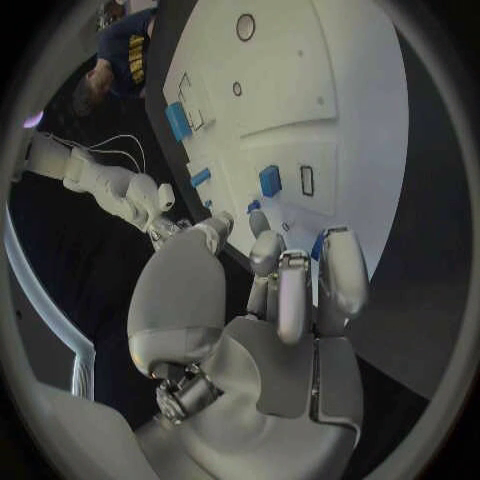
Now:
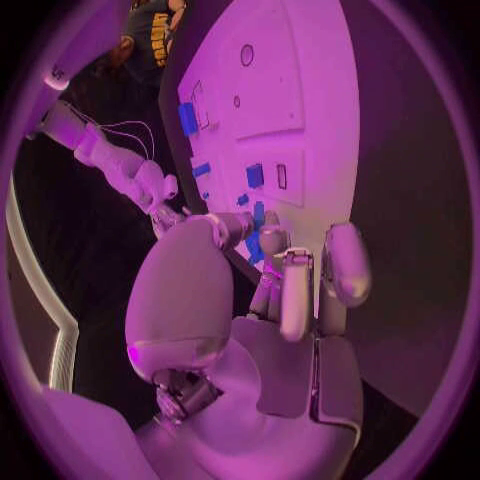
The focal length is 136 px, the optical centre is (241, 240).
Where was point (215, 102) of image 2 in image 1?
[208, 95]
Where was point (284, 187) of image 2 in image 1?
[310, 194]
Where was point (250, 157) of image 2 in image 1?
[262, 158]
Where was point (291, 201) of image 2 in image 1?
[320, 210]
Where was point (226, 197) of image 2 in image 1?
[233, 206]
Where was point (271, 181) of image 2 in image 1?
[293, 187]
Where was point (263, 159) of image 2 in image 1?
[280, 160]
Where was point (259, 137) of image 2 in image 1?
[272, 131]
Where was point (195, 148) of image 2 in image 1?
[190, 153]
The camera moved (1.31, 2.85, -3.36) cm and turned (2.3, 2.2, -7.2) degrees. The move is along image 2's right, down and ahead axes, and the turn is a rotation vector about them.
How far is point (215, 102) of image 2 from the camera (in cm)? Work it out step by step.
In image 1: (208, 95)
Lens distortion: too large to triangulate
Estimated depth ≈ 17.9 cm
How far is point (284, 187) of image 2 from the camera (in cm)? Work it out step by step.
In image 1: (310, 194)
Lens distortion: too large to triangulate
Estimated depth ≈ 15.1 cm
